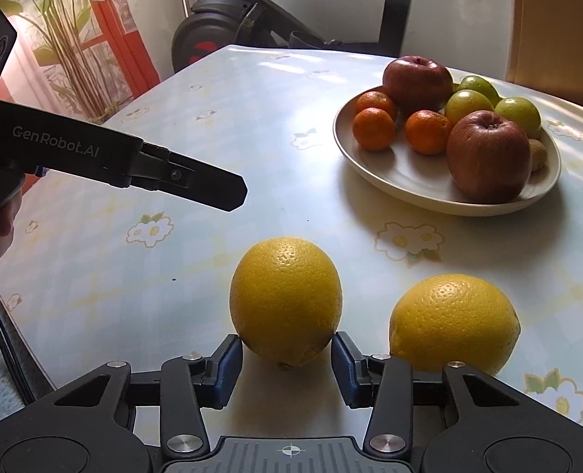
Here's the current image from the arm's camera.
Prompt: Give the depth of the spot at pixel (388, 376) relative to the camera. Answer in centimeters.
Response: 8.4 cm

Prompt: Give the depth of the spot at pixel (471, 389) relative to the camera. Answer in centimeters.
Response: 7.4 cm

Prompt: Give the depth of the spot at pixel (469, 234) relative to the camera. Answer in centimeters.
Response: 21.3 cm

